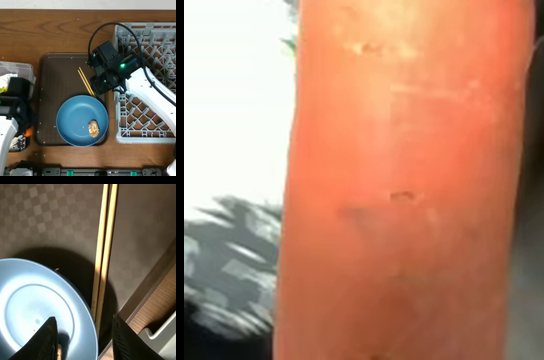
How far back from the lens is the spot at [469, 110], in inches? 2.8
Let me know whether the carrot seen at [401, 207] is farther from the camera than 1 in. yes
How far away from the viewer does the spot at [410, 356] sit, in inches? 2.8
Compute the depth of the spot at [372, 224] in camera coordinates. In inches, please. 2.8
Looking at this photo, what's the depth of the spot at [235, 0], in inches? 7.6
